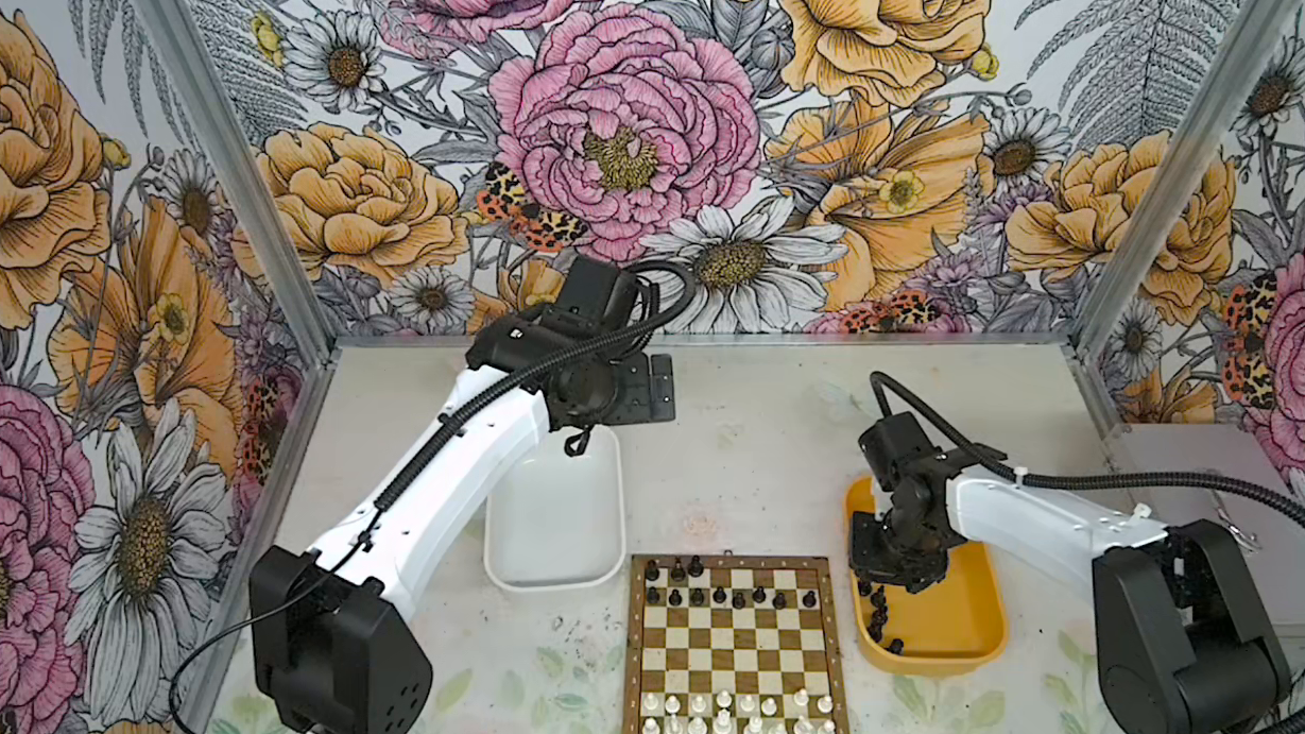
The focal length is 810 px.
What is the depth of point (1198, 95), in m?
0.990
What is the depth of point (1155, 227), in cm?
111.0
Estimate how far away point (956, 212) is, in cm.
111.2
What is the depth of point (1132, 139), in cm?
104.1
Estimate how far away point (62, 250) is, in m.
0.752
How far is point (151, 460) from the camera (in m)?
0.881
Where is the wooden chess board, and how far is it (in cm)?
(736, 658), 90.3 cm
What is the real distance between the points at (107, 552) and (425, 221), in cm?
56.2
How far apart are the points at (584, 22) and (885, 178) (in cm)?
43.5
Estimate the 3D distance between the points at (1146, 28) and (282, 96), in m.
1.028
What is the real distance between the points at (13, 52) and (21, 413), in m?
0.313
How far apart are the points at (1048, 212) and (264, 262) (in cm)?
109.1
